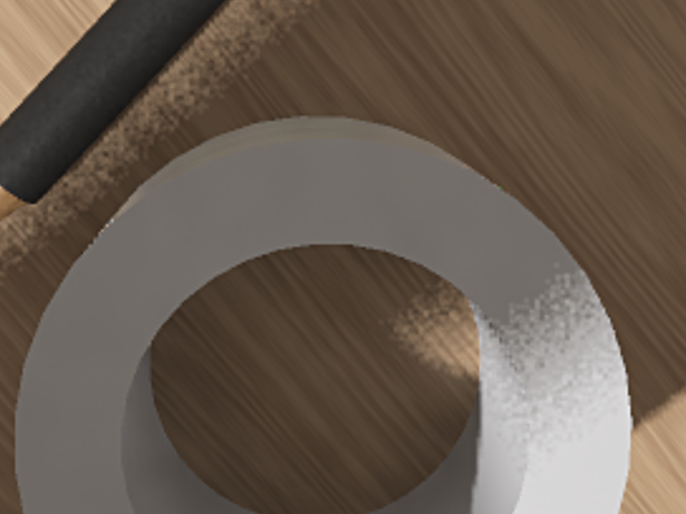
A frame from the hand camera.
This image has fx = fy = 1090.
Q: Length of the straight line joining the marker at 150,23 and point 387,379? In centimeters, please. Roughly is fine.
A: 10
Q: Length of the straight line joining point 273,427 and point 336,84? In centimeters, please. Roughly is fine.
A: 8
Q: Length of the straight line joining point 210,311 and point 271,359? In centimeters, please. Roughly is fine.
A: 2
